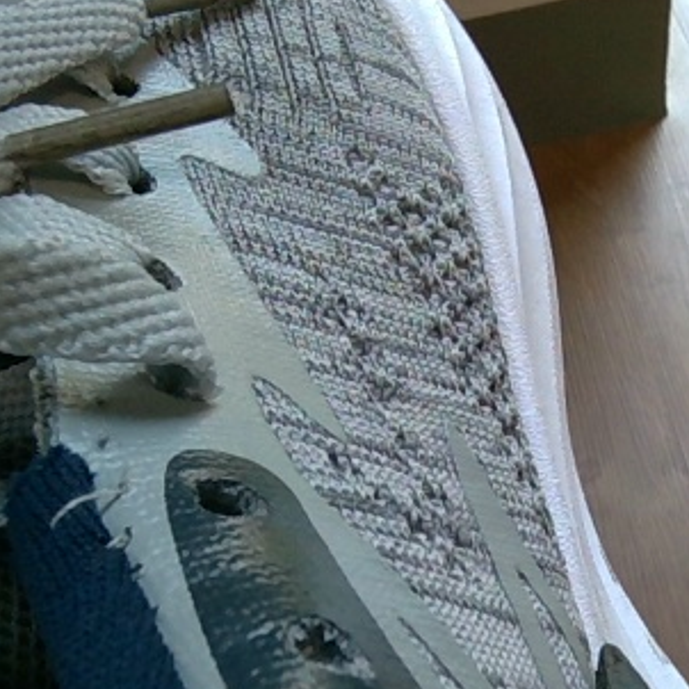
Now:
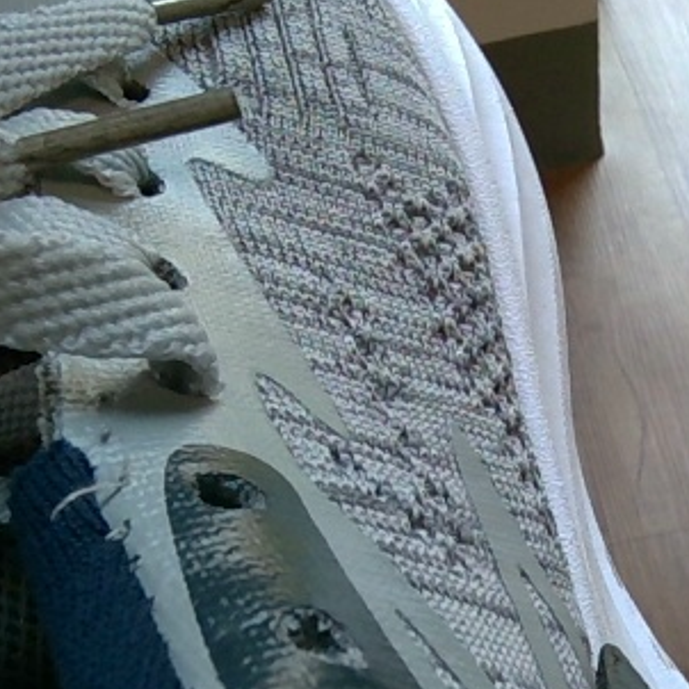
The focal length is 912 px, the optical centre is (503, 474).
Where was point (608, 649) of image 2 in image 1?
on the gripper
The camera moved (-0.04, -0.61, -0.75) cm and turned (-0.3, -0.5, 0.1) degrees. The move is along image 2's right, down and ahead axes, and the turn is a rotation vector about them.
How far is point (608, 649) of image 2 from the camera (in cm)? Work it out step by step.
Match in image 1: it moves with the camera, so can't triangulate
Depth ≈ 9.5 cm
